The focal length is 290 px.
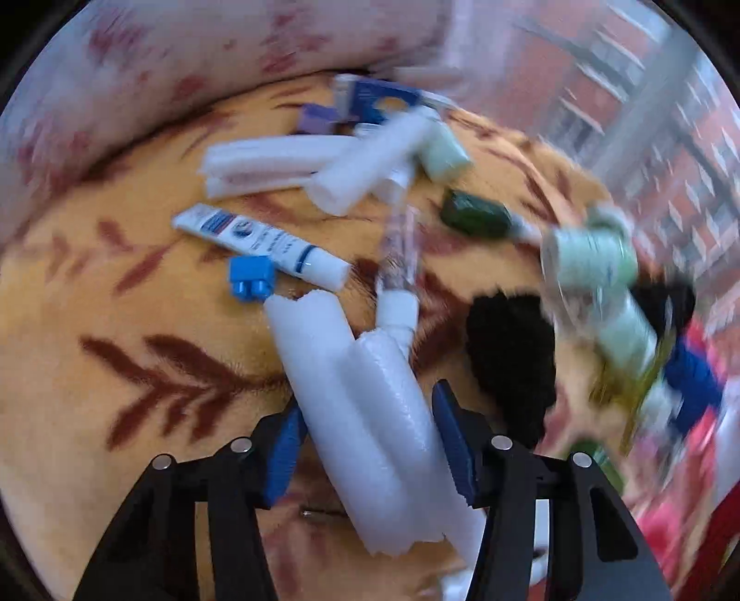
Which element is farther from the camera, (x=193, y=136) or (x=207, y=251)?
(x=193, y=136)

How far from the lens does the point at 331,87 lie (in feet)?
0.822

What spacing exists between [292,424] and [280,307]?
4.4 cm

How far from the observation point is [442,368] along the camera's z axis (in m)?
0.135

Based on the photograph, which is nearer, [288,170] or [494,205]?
[288,170]

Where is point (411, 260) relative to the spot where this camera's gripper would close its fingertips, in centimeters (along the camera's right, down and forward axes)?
(1.9, -6.7, 1.2)

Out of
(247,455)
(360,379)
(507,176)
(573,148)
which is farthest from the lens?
(573,148)

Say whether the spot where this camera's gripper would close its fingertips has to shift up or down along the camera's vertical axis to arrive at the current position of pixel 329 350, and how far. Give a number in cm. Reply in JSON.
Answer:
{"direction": "up", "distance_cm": 2.6}

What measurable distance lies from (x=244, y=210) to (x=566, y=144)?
0.528m

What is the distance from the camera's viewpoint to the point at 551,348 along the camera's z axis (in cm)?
11.1

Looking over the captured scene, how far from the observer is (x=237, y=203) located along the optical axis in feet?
0.506

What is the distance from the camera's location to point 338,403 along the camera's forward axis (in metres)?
0.094

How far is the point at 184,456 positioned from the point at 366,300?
11.5 centimetres

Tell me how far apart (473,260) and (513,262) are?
36 mm

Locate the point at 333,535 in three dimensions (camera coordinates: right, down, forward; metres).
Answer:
(-0.017, 0.091, 0.095)

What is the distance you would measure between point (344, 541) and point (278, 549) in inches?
1.14

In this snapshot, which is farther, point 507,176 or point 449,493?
point 507,176

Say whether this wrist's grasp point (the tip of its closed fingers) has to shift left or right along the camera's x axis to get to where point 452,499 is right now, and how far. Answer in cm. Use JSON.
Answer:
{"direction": "right", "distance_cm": 2.7}

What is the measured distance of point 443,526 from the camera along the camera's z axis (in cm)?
8.2

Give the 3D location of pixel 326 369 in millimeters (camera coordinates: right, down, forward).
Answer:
(-16, 17, 97)

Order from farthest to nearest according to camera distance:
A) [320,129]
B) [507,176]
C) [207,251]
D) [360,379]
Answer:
[507,176], [320,129], [207,251], [360,379]

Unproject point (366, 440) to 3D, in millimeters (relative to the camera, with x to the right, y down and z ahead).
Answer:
(-2, 41, 90)

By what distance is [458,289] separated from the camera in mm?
159

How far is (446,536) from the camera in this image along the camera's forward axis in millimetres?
82

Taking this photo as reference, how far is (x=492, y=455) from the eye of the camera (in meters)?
0.071

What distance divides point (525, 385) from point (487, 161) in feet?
0.773

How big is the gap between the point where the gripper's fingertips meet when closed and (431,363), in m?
0.032
